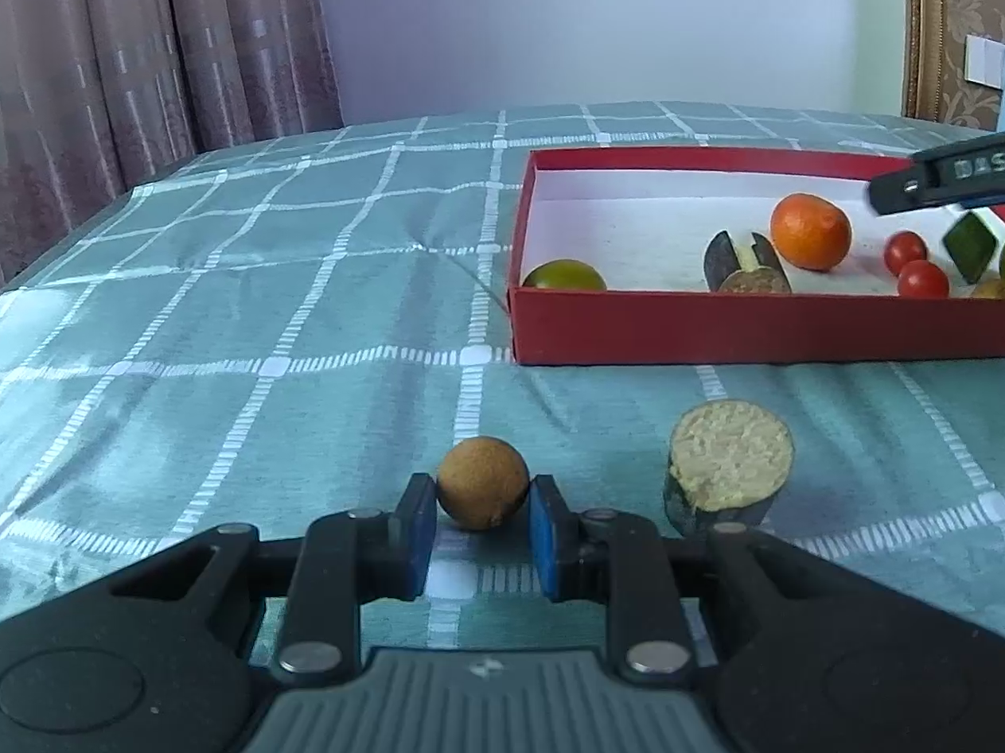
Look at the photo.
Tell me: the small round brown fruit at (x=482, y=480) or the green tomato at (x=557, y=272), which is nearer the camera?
The small round brown fruit.

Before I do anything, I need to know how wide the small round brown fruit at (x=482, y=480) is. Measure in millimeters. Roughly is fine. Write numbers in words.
Twenty-five millimetres.

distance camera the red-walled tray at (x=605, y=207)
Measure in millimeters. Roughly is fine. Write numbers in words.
Three hundred fifty-five millimetres.

